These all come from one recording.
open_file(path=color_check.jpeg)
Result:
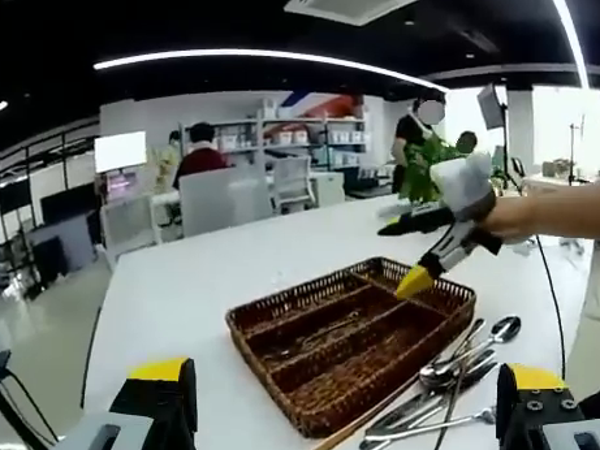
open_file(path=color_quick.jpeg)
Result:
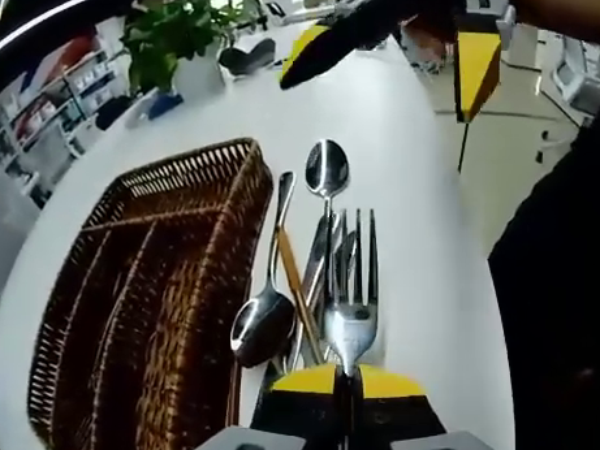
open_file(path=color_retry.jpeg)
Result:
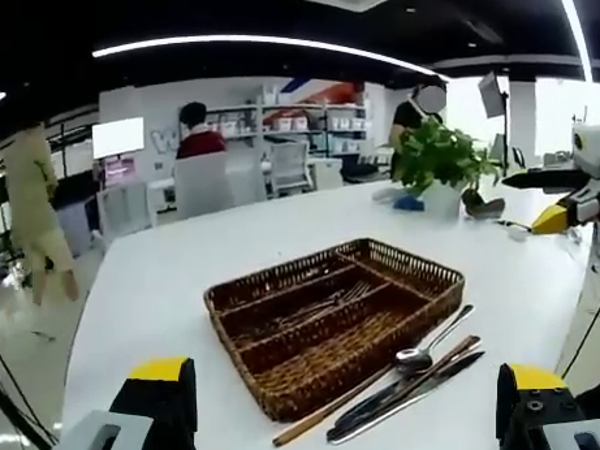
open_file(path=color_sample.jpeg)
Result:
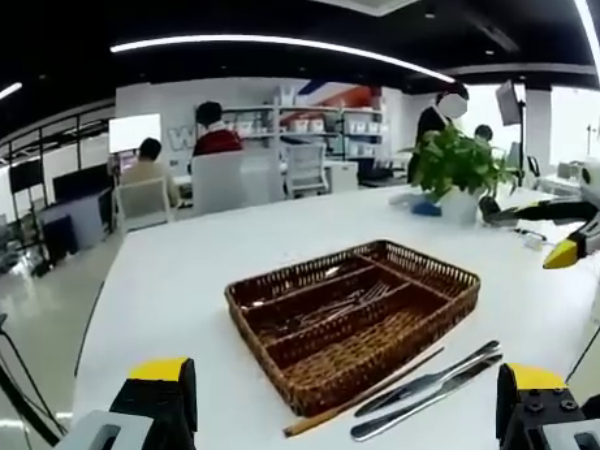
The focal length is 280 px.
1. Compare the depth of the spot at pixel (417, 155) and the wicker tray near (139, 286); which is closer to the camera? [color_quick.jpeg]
the wicker tray near (139, 286)
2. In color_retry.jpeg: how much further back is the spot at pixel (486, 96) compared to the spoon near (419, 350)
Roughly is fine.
around 138 cm
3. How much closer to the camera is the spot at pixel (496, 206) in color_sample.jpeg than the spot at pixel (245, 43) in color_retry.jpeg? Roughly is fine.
289 cm
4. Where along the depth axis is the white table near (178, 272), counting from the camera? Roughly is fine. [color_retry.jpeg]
around 62 cm
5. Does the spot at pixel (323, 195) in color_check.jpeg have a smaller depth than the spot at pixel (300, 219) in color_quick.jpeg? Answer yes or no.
no
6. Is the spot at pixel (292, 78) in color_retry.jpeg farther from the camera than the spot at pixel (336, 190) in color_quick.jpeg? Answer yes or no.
yes
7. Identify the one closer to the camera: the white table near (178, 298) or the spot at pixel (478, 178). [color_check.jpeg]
the spot at pixel (478, 178)
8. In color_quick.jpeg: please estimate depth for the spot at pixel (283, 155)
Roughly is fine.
around 32 cm
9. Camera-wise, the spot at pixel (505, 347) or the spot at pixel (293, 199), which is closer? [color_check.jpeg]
the spot at pixel (505, 347)
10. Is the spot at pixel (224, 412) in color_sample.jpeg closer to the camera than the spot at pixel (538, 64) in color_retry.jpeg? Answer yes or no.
yes
